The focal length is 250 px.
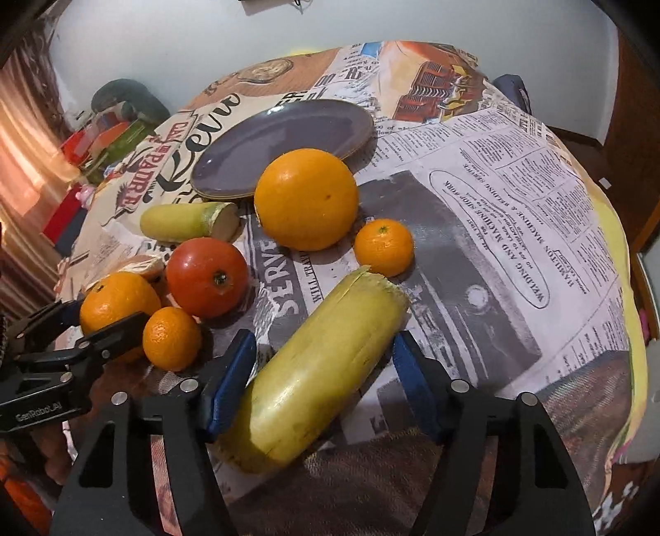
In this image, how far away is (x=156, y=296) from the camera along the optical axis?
14.5cm

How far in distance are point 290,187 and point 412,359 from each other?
0.339ft

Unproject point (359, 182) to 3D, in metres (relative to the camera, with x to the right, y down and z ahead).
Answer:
(0.029, -0.071, 0.190)

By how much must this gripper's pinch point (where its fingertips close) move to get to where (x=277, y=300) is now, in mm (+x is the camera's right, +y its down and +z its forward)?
(-27, -21, 15)

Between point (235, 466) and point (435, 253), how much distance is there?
0.15 metres

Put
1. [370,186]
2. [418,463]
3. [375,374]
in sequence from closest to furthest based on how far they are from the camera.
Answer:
[418,463] < [375,374] < [370,186]

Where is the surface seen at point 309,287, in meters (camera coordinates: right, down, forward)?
(-0.008, 0.008, 0.148)

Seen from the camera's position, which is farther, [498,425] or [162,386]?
[162,386]

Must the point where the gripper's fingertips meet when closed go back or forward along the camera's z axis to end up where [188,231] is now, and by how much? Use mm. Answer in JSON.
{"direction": "forward", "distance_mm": 47}

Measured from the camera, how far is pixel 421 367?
83 mm

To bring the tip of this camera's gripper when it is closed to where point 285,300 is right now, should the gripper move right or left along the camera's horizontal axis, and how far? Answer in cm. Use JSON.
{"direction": "left", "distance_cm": 2.2}

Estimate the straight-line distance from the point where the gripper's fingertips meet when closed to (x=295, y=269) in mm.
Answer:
50

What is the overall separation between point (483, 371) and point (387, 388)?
0.163 ft

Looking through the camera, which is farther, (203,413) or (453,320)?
(453,320)

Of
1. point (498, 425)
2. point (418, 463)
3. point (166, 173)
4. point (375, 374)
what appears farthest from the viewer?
point (166, 173)

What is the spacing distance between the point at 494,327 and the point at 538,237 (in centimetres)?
7.8

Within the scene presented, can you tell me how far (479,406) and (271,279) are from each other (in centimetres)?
12.8

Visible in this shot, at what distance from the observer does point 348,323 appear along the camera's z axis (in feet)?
0.33

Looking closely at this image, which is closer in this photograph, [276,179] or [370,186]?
[276,179]

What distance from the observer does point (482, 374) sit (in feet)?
0.33

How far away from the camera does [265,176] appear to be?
0.14 m

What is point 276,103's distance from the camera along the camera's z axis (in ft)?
1.15

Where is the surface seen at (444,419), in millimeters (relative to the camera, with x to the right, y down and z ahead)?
(37, 44, 61)

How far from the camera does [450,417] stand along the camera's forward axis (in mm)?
61

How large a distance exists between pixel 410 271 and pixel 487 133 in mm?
190

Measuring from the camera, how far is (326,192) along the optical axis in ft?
0.45

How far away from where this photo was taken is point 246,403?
0.09m
